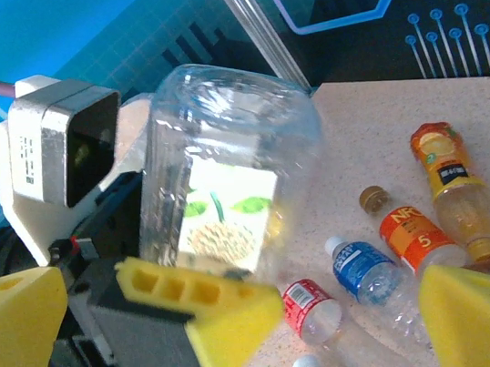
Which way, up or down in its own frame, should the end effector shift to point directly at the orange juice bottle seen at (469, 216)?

down

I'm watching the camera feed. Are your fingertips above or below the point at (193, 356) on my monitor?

above

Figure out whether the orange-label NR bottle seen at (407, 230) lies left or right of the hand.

right

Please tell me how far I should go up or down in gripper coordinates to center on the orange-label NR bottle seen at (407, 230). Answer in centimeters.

18.6 centimeters down

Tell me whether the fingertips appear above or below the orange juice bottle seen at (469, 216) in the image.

below

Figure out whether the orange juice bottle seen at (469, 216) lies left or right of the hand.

right

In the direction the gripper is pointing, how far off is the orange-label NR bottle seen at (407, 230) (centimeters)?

about 25.4 centimeters

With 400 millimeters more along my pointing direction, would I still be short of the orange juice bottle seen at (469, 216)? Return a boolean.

false

